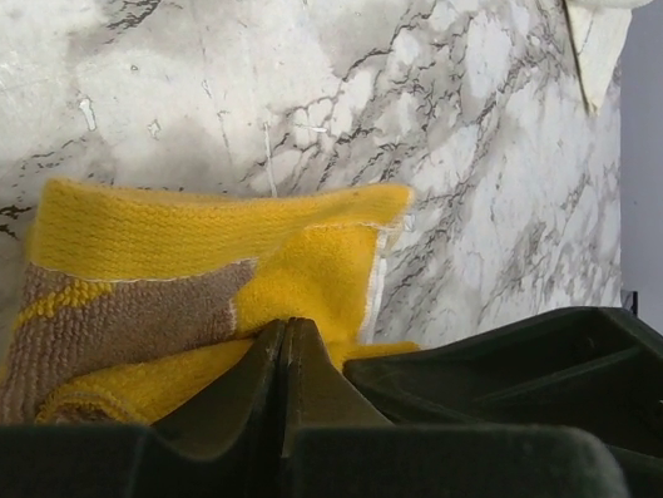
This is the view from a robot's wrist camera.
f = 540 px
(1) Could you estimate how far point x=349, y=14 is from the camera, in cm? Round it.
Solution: 19
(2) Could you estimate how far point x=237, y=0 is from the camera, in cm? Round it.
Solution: 15
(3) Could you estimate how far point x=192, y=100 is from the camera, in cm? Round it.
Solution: 14
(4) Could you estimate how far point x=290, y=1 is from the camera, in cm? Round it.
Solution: 17
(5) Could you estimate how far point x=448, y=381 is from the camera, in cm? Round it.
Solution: 15
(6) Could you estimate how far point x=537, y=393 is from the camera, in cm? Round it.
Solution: 14
